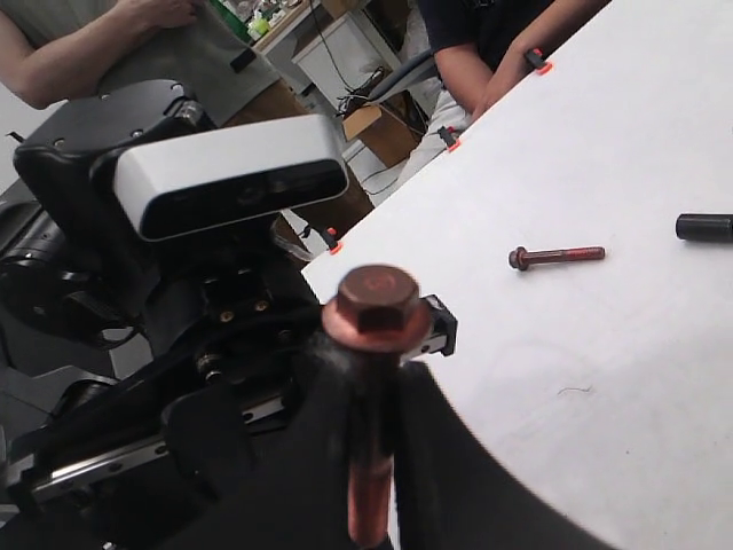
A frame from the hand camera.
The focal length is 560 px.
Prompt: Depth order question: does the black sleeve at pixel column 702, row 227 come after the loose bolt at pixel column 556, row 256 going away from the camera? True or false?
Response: False.

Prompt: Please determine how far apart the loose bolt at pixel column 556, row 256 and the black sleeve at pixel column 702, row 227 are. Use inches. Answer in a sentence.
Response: The straight-line distance between the loose bolt at pixel column 556, row 256 and the black sleeve at pixel column 702, row 227 is 3.8 inches.

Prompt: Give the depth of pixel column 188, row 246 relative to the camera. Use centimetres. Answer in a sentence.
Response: Pixel column 188, row 246 sits 18.5 centimetres from the camera.

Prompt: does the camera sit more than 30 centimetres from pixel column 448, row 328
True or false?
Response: False.

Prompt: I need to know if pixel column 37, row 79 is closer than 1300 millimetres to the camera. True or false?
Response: True.

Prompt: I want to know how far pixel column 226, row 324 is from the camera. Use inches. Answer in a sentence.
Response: From the viewpoint of this photo, pixel column 226, row 324 is 6.5 inches away.

